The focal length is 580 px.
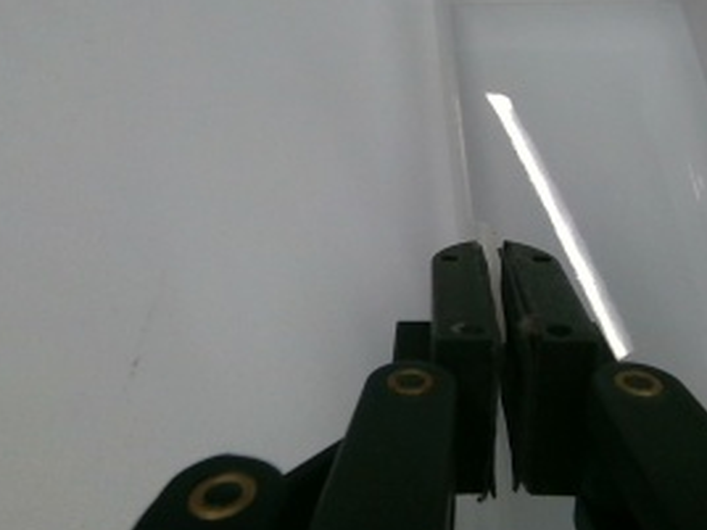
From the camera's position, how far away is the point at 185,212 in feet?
0.442

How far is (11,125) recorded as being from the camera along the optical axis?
0.147 metres

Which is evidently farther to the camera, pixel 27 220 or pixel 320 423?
pixel 27 220

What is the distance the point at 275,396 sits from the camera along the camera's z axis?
118 mm

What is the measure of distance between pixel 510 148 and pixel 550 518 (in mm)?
74

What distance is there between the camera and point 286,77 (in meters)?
0.146

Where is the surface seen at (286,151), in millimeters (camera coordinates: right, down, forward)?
(-15, -27, 138)

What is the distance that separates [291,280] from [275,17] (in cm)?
7.4

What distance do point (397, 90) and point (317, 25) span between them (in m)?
0.031

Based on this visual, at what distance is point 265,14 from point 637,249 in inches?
4.39

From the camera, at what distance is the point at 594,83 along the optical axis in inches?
5.09

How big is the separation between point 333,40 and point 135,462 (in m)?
0.107

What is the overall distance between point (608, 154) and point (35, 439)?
0.130 m

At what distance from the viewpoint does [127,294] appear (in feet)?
0.423

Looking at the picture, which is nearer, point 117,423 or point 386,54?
point 117,423

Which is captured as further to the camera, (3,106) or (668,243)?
(3,106)

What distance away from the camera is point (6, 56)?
0.508 ft

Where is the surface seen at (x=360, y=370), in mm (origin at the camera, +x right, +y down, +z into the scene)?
(2, 21, 118)

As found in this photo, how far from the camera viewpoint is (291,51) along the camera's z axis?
0.149 m

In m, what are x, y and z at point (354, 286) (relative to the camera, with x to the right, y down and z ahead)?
(0.001, 0.004, 0.125)

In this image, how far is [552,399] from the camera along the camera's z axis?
65 mm
